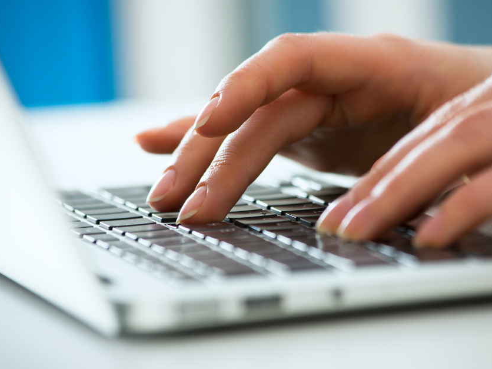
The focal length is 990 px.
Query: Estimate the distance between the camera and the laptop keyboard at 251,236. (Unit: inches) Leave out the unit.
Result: 12
